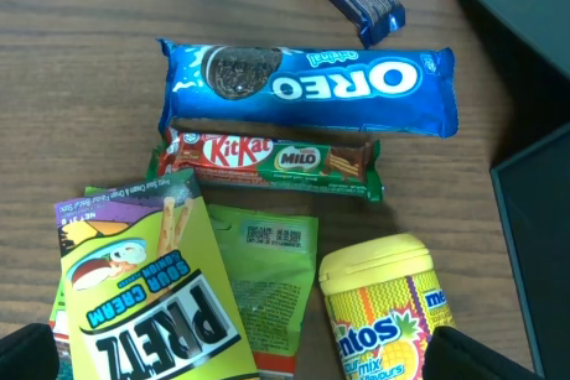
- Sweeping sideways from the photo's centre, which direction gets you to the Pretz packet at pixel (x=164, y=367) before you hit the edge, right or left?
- Left
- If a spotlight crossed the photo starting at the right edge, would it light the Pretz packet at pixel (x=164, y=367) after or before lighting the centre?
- After
